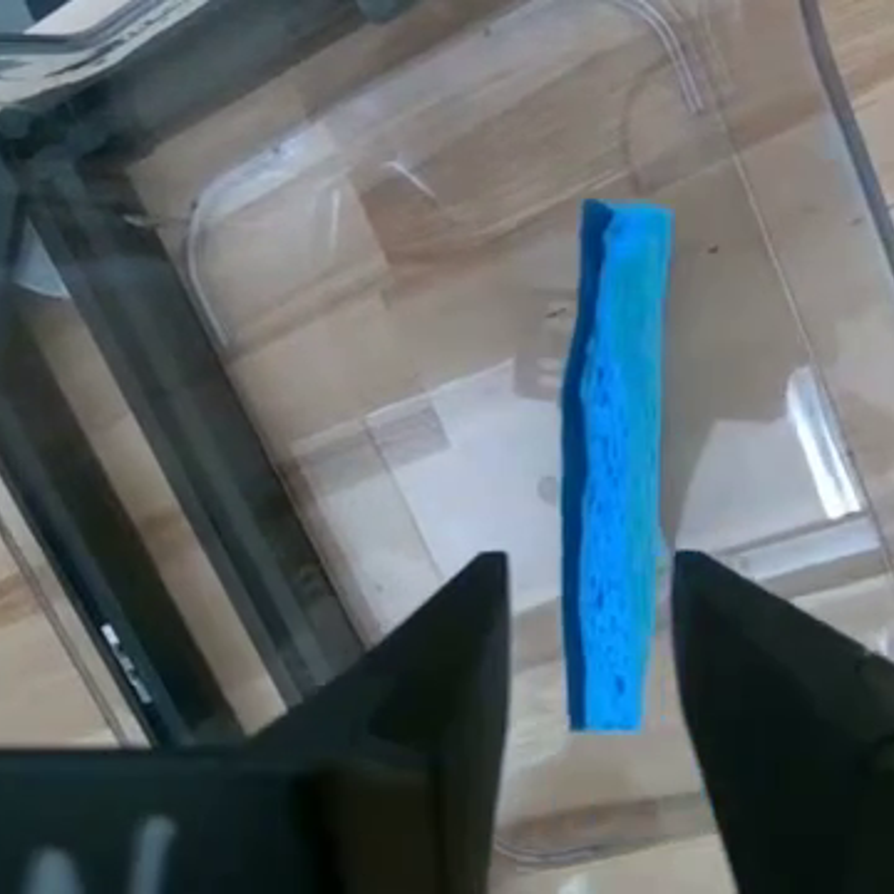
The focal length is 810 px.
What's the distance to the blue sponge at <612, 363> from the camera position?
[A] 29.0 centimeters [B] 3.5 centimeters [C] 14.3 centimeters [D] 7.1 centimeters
C

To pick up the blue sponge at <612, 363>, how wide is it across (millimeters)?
18 millimeters

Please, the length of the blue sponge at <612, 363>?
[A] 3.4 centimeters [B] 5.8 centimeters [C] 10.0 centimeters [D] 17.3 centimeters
C

